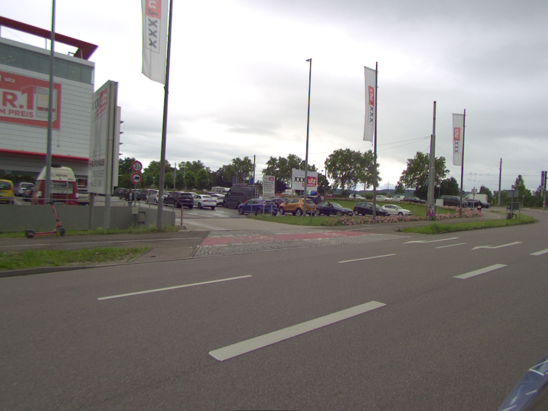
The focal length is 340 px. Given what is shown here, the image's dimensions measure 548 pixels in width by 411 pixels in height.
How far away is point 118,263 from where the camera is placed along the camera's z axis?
8.15m

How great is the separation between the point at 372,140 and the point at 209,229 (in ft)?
47.2

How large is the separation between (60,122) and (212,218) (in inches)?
2153

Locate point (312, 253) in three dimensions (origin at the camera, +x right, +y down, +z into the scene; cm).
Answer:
(120, 144, 1063)

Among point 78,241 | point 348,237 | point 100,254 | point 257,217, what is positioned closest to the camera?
point 100,254

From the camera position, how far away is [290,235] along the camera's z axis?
1536cm

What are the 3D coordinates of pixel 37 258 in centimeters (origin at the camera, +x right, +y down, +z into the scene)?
(-541, 116, 768)

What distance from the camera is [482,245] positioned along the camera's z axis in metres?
13.9

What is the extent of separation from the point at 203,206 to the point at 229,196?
14.9 ft

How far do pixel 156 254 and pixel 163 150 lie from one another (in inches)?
236

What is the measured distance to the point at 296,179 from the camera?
240 ft

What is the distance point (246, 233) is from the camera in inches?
589

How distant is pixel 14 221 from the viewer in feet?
52.9

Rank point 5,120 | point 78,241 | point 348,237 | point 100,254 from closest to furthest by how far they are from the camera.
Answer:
point 100,254
point 78,241
point 348,237
point 5,120

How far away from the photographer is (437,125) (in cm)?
2901

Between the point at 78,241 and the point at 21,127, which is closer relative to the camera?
the point at 78,241

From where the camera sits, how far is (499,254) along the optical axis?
10.9 meters

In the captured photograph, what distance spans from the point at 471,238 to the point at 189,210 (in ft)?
71.8

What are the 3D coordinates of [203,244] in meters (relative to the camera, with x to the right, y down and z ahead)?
(-2.37, 1.27, 11.49)

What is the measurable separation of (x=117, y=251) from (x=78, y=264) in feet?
5.11

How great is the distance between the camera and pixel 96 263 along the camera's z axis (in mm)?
7877

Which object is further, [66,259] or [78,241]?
[78,241]

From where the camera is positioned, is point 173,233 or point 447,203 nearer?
point 173,233
